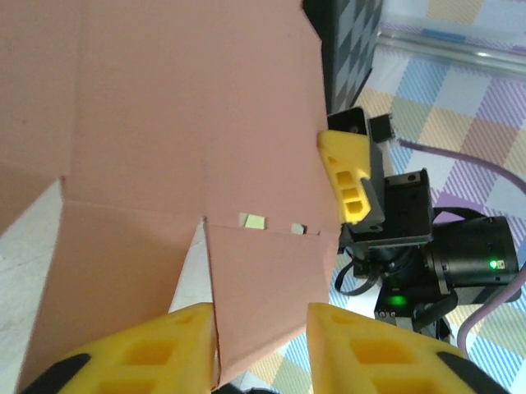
How far away from the viewer does the paper box at [189, 123] sit? -> Approximately 10.1 cm.
For alignment with the paper box at [189, 123], what lateral step should the arm take? -> Left 2.2 cm.
Need the vertical delta between the gripper's pointing axis and the paper box at [189, 123] in tool coordinates. -> Up 4.9 cm.
